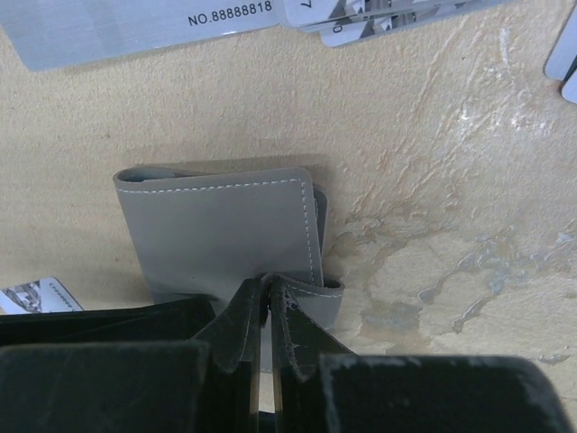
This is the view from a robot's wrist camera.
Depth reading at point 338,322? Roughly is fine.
18 cm
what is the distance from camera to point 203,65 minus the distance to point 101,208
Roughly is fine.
-4 cm
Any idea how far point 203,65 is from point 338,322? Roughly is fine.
12 cm
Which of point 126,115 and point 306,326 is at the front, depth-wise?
Point 306,326
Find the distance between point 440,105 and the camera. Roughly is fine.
12 cm
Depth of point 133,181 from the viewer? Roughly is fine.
15 cm
